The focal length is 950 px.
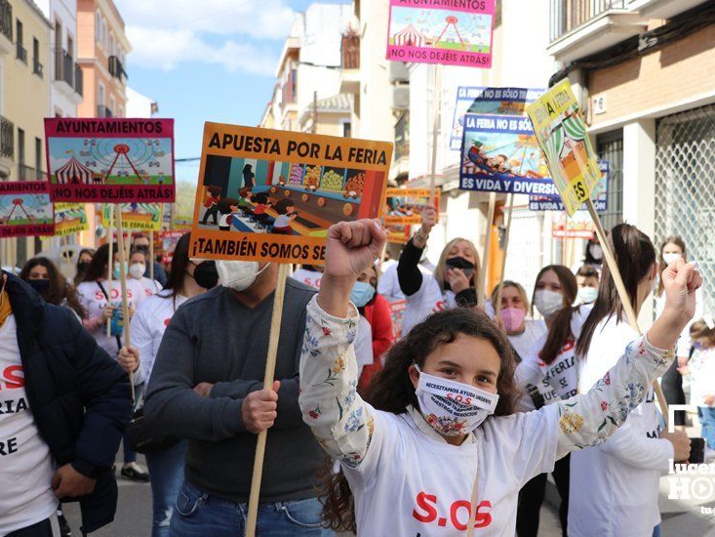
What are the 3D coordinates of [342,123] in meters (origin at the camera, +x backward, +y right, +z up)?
(-55.09, -0.85, 8.43)

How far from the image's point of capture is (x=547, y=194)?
7566 millimetres

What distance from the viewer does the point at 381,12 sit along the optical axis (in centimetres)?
3557

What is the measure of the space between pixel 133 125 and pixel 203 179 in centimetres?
275

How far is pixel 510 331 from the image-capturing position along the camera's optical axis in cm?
633

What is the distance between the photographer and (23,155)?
93.9 feet

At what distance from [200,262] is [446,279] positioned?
7.58 ft

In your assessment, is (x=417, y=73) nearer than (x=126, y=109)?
Yes

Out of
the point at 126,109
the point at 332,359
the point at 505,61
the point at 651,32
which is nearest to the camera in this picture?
the point at 332,359

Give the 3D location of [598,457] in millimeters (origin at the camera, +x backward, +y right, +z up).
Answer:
(-3760, 956, -749)

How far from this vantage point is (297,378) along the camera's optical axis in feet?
11.1

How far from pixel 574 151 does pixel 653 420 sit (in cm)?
145

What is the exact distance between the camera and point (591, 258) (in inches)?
392

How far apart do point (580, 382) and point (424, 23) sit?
19.0ft

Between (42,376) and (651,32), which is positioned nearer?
(42,376)

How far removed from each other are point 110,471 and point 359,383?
2.83 m

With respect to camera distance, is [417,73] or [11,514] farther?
[417,73]

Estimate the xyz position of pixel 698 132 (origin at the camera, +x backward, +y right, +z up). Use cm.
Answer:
(-1126, 406, 162)

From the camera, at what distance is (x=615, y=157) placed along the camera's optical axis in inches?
530

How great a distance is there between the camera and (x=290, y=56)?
237ft

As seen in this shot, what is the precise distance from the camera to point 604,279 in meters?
3.95

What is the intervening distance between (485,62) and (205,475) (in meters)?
6.32

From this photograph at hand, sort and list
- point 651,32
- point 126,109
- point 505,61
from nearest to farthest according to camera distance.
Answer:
point 651,32
point 505,61
point 126,109
